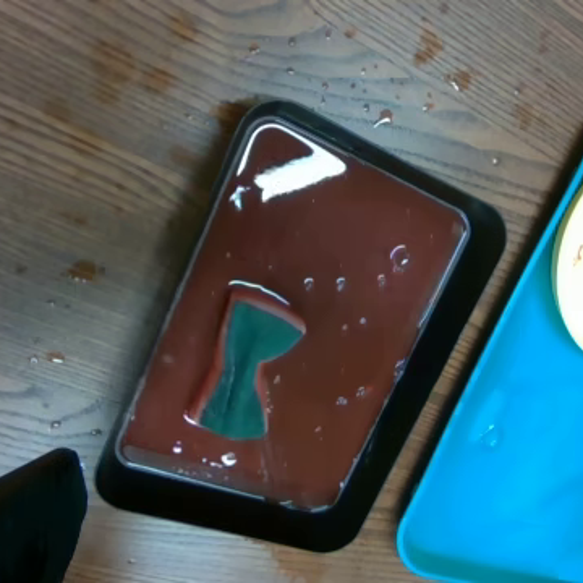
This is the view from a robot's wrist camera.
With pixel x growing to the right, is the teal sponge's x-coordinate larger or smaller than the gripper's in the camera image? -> smaller
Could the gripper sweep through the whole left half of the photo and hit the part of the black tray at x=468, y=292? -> no
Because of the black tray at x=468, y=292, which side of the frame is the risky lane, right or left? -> right
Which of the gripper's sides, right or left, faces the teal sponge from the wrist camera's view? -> left
